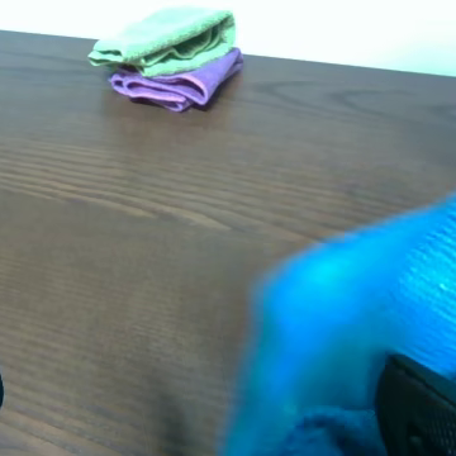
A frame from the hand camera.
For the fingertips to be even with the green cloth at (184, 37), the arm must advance 41.5 cm.
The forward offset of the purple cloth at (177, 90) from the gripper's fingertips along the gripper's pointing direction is 38.8 cm.
